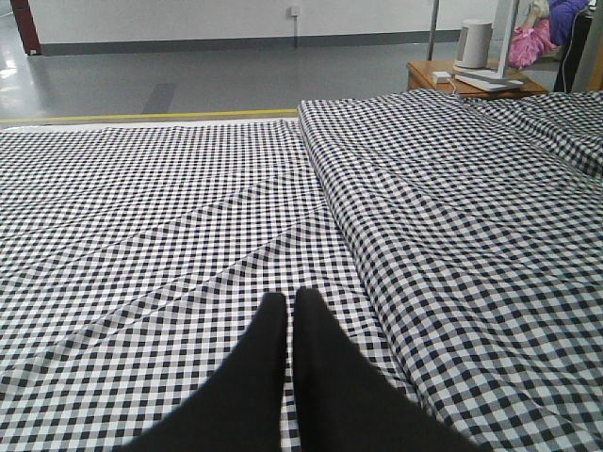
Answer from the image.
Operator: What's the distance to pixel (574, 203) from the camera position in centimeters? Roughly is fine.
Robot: around 81cm
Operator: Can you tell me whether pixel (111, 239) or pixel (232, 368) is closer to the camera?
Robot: pixel (232, 368)
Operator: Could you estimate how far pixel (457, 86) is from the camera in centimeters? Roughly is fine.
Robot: around 175cm
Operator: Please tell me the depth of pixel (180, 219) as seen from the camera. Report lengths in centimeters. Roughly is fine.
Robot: around 99cm
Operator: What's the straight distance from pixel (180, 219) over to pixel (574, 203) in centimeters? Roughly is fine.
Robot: around 75cm
